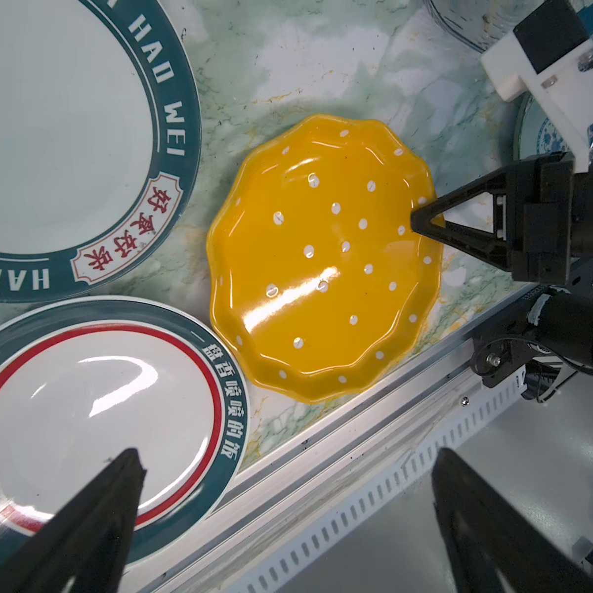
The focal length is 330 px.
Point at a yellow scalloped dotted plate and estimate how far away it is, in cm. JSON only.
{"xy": [324, 257], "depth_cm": 25.8}
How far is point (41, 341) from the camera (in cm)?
19.3
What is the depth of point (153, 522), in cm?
23.8
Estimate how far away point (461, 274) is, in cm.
32.4
